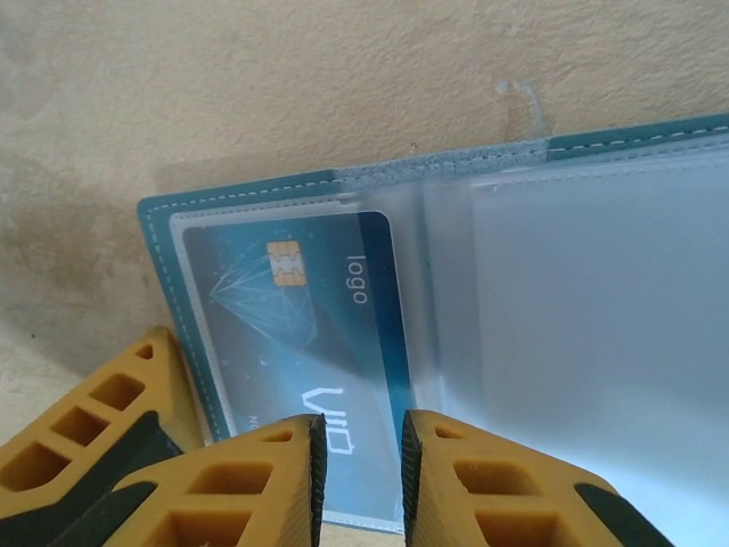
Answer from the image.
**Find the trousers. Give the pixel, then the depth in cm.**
I don't see the trousers anywhere in the frame.

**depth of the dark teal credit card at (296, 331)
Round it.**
11 centimeters

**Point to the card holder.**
(570, 285)

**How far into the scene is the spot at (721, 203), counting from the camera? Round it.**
7 centimeters

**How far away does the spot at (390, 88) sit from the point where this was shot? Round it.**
9 centimeters

